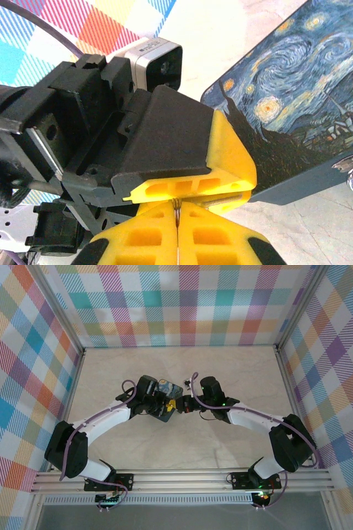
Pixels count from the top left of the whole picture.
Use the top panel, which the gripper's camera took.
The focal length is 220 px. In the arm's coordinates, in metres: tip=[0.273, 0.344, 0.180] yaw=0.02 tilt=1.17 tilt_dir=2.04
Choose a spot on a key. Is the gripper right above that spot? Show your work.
Key: at (223, 200)
Where the gripper would land: (311, 235)
Offset right in the image ~ 0.005 m, ignoring height (the point only appears left of the landing spot because of the viewpoint)
Offset up in the image ~ 0.010 m
Image right, in the arm's axes = (cos(yaw), sin(yaw)) = (cos(0.02), sin(0.02)) = (1.000, 0.020)
Image up, in the arm's axes = (-sin(yaw), cos(yaw)) = (-0.020, 1.000)
Move = offset right * image right + offset up * image up = 0.005 * (1.000, 0.020) + 0.010 * (-0.020, 1.000) = (0.005, 0.010) m
New position = tip + move = (0.273, 0.344) + (0.005, 0.010) = (0.278, 0.354) m
Length of the move = sqrt(0.005**2 + 0.010**2) = 0.011 m
Lined up (within 0.02 m)? 0.011 < 0.02, so yes
